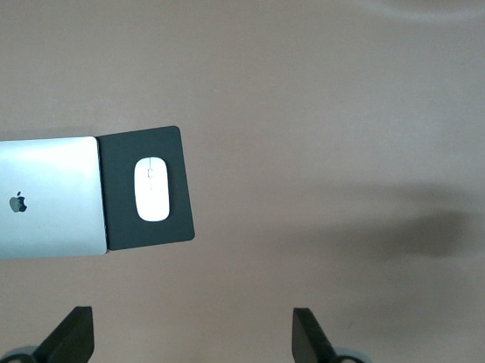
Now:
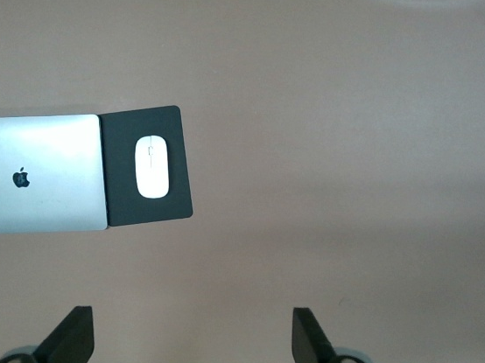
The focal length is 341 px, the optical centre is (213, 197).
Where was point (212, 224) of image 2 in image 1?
[215, 246]
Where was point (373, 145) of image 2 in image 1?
[380, 162]
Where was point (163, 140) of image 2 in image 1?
[163, 161]
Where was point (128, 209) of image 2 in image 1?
[128, 232]
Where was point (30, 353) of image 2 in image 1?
on the gripper
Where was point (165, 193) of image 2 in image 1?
[166, 216]
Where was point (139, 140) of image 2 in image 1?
[138, 162]
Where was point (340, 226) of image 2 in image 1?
[347, 246]
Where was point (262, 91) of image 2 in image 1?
[264, 109]
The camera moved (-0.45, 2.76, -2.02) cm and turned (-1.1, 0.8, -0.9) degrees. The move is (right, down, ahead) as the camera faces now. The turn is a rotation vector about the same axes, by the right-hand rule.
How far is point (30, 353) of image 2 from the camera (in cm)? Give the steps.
Match in image 1: it moves with the camera, so can't triangulate
Depth: about 11.3 cm
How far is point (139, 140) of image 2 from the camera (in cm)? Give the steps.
Match in image 1: (138, 162)
Lens distortion: small
Without the rotation = (138, 162) rotated by (1.1, -0.8, 0.9) degrees = (133, 154)
Disparity in y = 154 - 140 = 14 px
Pixels from centre = 154 - 197 = -43 px
Depth = (focal length * move down - pixels from centre * move ahead) / disparity = (341 * 2.76 - (-43) * (-2.02)) / 14 = (941.16 - 86.86) / 14 = 854.3 / 14 = 61.0 cm
